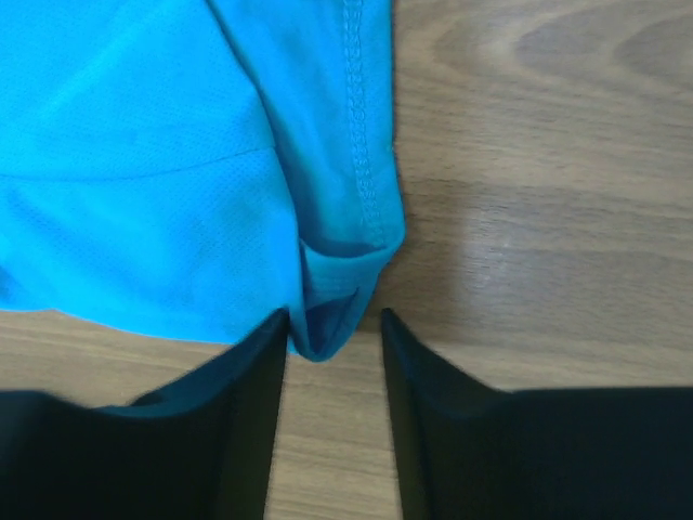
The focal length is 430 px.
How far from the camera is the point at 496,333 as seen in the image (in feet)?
0.492

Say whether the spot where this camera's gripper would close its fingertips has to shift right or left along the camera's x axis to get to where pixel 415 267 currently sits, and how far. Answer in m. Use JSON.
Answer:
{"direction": "right", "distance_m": 0.028}

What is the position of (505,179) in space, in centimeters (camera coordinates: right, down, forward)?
(4.7, -2.5, 12.8)

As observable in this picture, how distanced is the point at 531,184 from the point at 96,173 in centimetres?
13.6

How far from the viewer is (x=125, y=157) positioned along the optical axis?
0.432ft

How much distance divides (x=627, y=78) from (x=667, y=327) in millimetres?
82

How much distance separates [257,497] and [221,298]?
0.072m

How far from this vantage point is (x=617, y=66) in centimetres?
11.2

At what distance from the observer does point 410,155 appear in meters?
0.130

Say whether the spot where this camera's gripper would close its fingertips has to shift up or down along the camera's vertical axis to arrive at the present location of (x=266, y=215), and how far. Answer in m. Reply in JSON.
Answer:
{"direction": "up", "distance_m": 0.035}

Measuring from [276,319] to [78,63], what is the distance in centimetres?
9.7

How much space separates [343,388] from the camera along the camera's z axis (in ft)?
0.560

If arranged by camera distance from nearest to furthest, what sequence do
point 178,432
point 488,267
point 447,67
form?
point 178,432 → point 447,67 → point 488,267

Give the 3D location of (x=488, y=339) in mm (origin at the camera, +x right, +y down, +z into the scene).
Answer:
(50, 28, 152)

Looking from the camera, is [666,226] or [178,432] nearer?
[178,432]

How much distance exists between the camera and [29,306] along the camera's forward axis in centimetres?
16.7

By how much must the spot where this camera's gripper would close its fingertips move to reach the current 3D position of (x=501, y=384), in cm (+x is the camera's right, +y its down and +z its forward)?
(6.3, 2.6, 0.9)

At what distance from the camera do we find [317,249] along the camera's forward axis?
141 mm

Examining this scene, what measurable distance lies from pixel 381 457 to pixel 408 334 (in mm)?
92

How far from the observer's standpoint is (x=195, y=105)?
124mm

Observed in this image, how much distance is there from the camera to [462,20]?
0.113 meters

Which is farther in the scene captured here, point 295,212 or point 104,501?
point 295,212

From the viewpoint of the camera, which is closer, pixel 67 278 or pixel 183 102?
pixel 183 102

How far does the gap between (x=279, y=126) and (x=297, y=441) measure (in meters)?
0.134

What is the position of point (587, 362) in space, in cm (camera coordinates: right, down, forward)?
(8.4, 3.5, 14.9)

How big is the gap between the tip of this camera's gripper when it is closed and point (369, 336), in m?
0.019

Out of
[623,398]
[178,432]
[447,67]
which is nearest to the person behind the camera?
[623,398]
